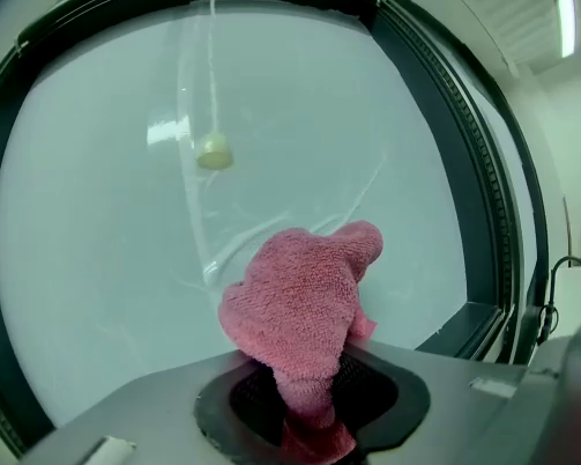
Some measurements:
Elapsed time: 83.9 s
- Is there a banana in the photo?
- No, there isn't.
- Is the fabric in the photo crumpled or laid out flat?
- Crumpled.
- Tell me the distance from the viewpoint to the cloth @ (x=303, y=305). Round it.
- About 7cm.
- i need the depth for the surface at (x=174, y=200)
Round it.
- About 13cm.
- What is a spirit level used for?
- It is used to check whether a surface is level or upright.
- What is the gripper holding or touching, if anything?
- A pink cloth.
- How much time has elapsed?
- 83.9 s
